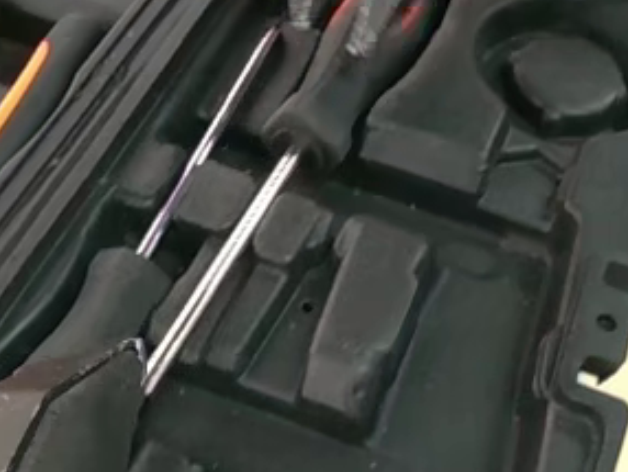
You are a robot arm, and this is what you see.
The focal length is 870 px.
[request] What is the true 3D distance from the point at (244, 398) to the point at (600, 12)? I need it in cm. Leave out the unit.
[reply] 16.0
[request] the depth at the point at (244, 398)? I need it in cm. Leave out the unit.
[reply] 20.1
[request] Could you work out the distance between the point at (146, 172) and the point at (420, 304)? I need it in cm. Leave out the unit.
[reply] 7.7
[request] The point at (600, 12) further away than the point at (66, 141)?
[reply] Yes.
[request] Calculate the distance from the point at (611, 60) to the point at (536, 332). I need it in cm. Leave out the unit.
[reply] 9.4
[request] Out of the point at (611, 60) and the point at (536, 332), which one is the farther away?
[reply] point at (611, 60)
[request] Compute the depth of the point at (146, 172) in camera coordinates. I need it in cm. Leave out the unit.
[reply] 22.6
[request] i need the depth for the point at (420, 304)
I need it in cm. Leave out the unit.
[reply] 21.5
